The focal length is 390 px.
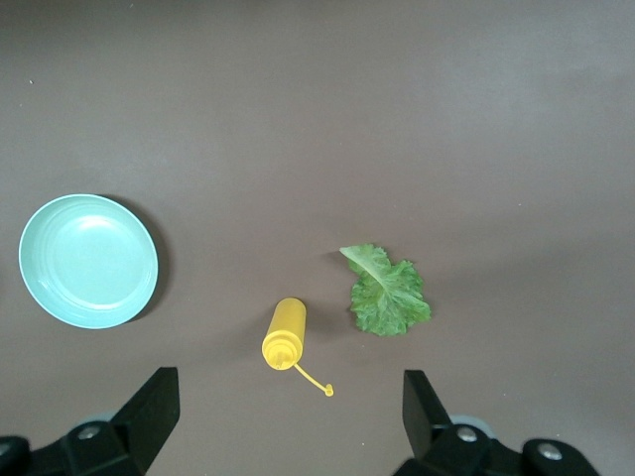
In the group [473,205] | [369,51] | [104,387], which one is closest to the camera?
[369,51]

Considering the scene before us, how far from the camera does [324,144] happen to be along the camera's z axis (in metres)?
0.547

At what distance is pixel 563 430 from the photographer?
62.2 centimetres

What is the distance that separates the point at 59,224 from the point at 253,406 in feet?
1.320

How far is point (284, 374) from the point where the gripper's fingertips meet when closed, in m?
0.468

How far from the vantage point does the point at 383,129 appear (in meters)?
0.544

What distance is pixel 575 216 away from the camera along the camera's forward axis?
564mm

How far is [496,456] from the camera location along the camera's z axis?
100mm

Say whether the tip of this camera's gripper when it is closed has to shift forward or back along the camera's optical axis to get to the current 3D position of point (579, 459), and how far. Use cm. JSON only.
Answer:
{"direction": "back", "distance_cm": 7.0}

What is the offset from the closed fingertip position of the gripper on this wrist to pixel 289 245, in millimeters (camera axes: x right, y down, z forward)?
(-35, -51, 406)

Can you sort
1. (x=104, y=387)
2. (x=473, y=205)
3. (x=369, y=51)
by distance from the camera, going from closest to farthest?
1. (x=369, y=51)
2. (x=473, y=205)
3. (x=104, y=387)

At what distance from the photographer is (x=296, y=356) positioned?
17.47 inches

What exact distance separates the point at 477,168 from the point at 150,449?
541 millimetres

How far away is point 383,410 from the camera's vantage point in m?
0.614

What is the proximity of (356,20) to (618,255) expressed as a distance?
0.518 metres

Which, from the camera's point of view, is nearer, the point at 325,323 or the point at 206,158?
the point at 206,158

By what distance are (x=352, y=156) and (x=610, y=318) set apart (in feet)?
1.554

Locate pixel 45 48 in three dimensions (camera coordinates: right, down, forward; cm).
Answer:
(-37.9, -26.4, 52.4)

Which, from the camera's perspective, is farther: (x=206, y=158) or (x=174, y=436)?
(x=174, y=436)

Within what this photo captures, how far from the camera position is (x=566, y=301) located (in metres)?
0.586

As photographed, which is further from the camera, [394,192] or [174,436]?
[174,436]

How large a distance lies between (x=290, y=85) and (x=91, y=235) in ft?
1.186

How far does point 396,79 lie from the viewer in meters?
0.533

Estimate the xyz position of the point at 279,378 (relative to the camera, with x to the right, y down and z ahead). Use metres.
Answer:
(-0.064, 0.219, 0.605)

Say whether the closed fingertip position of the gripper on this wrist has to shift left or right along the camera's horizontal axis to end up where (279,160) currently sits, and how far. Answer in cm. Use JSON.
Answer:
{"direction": "left", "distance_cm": 4.7}

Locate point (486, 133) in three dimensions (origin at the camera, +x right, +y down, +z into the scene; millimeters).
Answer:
(238, -152, 545)

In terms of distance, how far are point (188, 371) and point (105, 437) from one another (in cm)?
54.1
